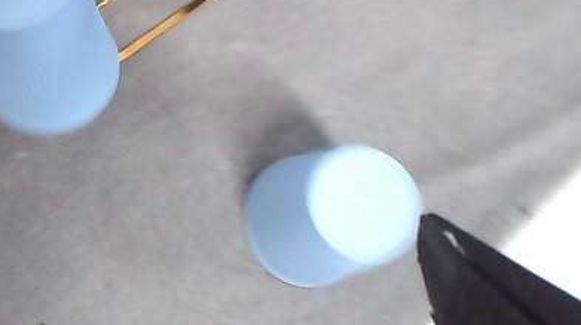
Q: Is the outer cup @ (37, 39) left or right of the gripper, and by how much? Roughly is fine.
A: Left by 3 in.
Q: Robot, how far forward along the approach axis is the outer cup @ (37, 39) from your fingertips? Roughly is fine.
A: 7 in.
